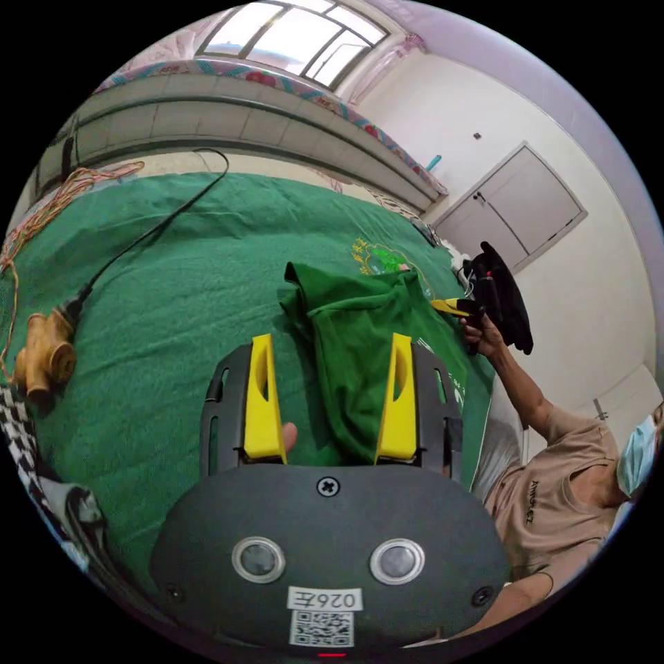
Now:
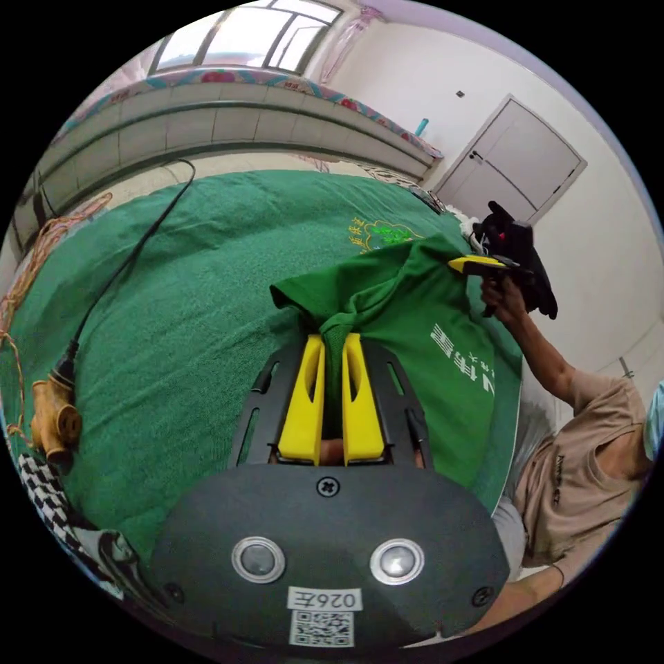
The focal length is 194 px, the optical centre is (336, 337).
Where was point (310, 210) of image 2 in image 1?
[323, 224]
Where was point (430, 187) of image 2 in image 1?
[430, 220]
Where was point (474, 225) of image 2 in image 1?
[465, 262]
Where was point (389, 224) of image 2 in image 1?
[387, 248]
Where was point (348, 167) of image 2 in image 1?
[359, 190]
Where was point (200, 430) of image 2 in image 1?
[205, 387]
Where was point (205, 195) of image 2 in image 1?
[235, 189]
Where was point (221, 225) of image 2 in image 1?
[246, 219]
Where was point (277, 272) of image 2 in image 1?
hidden
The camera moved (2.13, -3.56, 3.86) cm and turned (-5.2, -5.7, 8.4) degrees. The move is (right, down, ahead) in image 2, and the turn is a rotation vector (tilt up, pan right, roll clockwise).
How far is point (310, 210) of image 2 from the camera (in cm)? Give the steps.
Match in image 1: (323, 224)
Lens distortion: too large to triangulate
Depth by eye: about 36.5 cm
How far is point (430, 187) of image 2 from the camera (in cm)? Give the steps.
Match in image 1: (430, 220)
Lens distortion: too large to triangulate
Depth by eye: about 216.4 cm
